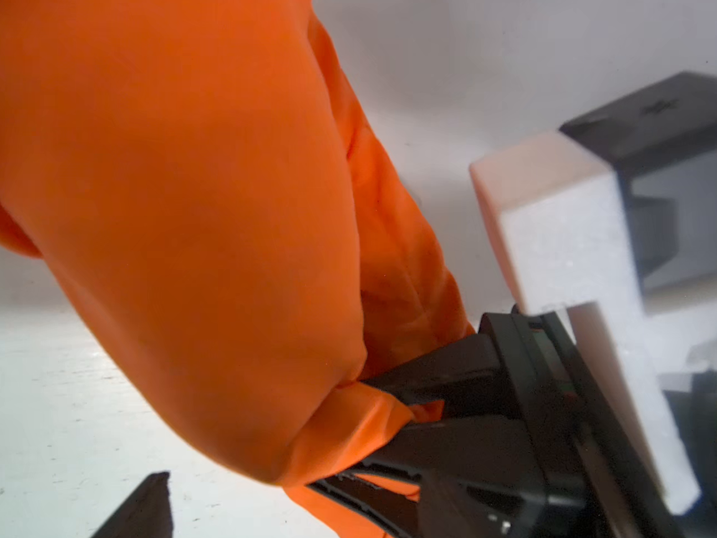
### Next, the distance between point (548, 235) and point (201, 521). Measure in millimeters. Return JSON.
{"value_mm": 183}

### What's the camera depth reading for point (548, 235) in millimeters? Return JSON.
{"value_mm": 84}

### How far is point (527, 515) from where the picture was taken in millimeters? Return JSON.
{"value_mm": 108}

